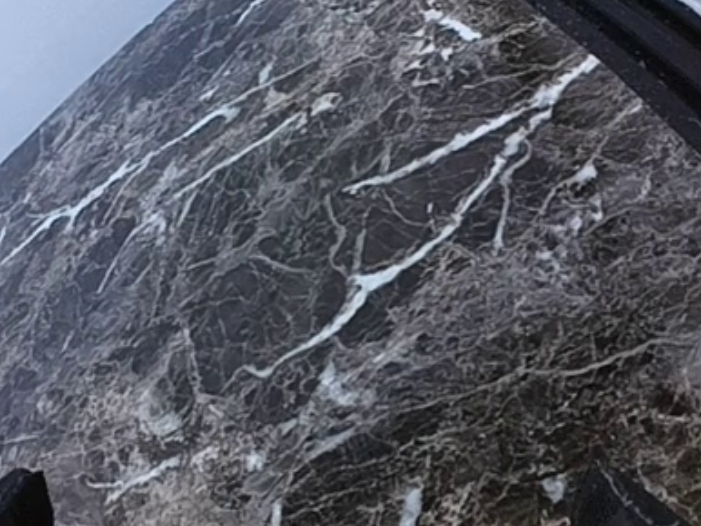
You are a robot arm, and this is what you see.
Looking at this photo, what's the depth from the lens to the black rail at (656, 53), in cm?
The black rail at (656, 53) sits about 23.0 cm away.
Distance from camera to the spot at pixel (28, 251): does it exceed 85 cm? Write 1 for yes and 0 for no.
0
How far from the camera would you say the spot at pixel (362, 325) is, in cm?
The spot at pixel (362, 325) sits about 23.0 cm away.
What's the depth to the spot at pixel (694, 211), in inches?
Looks like 7.2 in.
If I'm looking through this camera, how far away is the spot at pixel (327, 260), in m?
The spot at pixel (327, 260) sits about 0.252 m away.
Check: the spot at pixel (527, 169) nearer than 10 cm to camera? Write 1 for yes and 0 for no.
0
